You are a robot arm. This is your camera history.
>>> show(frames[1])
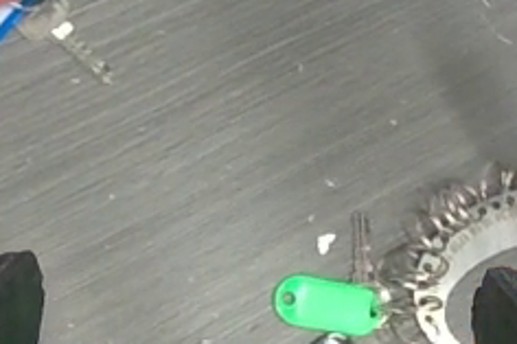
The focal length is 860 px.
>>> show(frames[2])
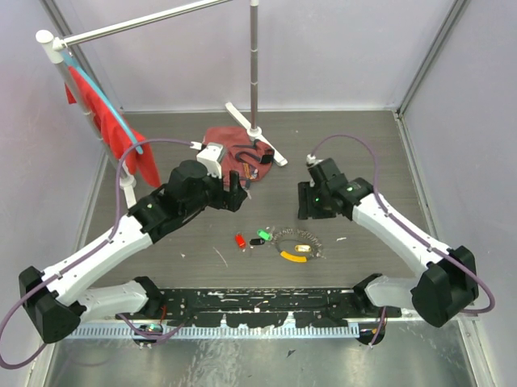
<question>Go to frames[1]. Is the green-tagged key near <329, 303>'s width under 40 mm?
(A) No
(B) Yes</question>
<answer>B</answer>
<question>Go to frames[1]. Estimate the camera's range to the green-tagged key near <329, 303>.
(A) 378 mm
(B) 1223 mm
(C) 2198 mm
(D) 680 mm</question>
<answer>A</answer>
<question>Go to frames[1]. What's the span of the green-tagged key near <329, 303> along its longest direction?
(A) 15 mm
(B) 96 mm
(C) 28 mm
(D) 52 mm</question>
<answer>D</answer>
